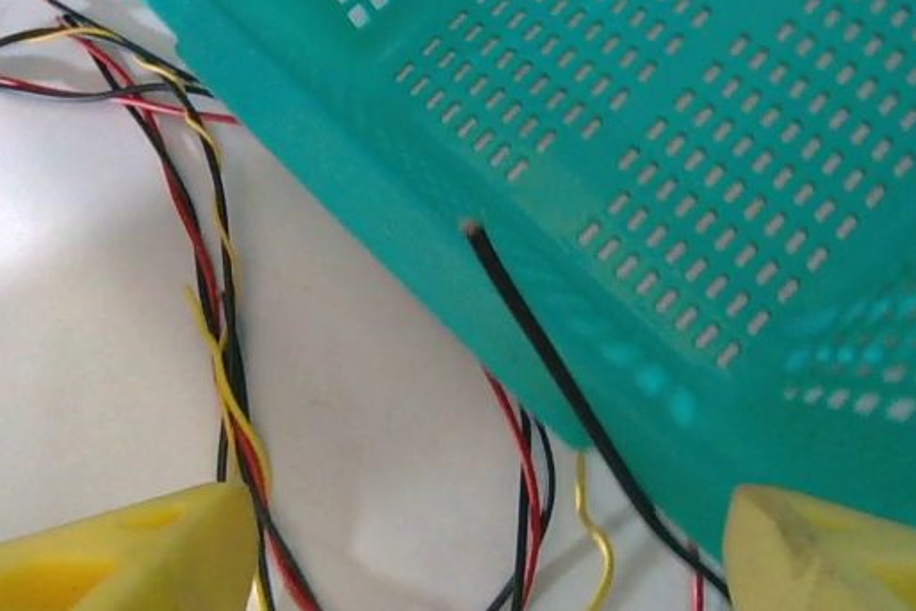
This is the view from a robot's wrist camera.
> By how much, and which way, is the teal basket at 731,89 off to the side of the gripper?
right by 0.089 meters
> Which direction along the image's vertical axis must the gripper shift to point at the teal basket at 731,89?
up
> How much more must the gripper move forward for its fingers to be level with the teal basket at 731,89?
approx. 0.192 meters
